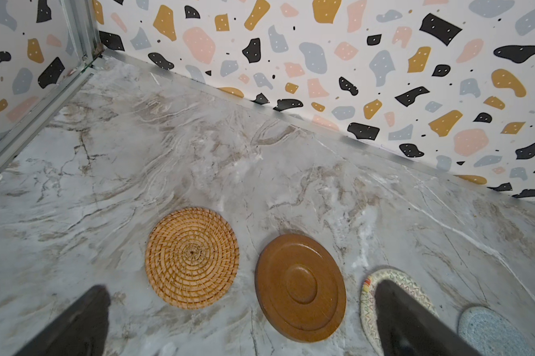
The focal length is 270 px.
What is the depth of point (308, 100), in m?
0.494
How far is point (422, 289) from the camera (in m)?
0.358
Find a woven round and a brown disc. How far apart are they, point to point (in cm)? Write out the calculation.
Woven round: at (193, 251), depth ≈ 31.5 cm
Brown disc: at (300, 283), depth ≈ 32.1 cm
Difference in the image plane ≈ 13.1 cm
Depth difference = 32.1 − 31.5 = 0.6 cm
Distance = √(difference in the image plane² + depth difference²) = √(13.1² + 0.6²) = 13.1 cm
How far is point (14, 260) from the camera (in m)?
0.276
